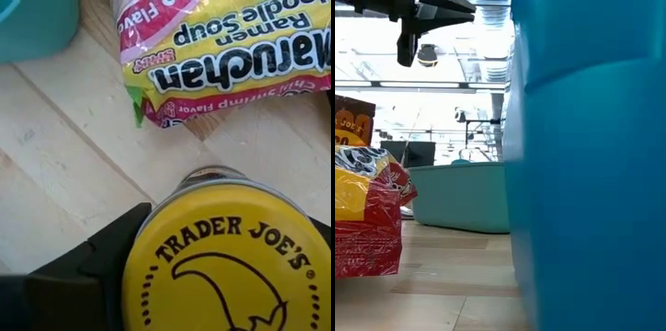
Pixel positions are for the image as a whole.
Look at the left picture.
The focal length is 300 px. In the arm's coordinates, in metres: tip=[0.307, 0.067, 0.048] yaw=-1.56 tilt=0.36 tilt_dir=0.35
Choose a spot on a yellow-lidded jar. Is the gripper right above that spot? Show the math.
Yellow-lidded jar: pixel (231, 256)
Spot straight below the gripper: (217, 217)
Offset right in the picture ≈ 0.004 m
Offset up in the picture ≈ 0.000 m
Picture right, in the arm's axes = (cos(yaw), sin(yaw)) = (cos(-1.56), sin(-1.56)) = (0.011, -1.000)
Picture up, in the arm's axes = (-sin(yaw), cos(yaw)) = (1.000, 0.011)
Move = offset right · picture right + offset up · picture up = 0.004 · (0.011, -1.000) + 0.000 · (1.000, 0.011) = (0.000, -0.004) m
Goal = tip + move = (0.307, 0.067) + (0.000, -0.004) = (0.307, 0.063) m
Length of the move = √(0.000² + (-0.004)²) = 0.004 m
Lined up (within 0.02 m)? 0.004 < 0.02, so yes
